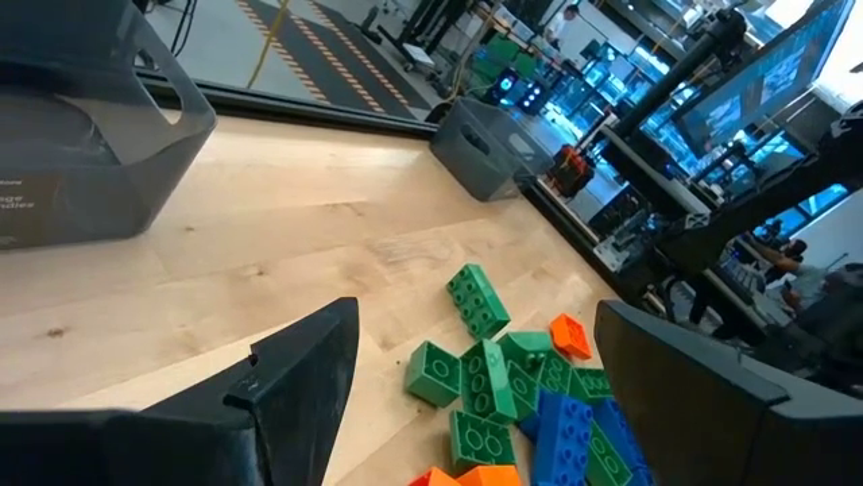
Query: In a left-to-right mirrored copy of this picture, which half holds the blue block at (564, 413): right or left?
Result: left
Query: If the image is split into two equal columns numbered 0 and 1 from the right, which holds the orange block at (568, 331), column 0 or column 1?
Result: column 0
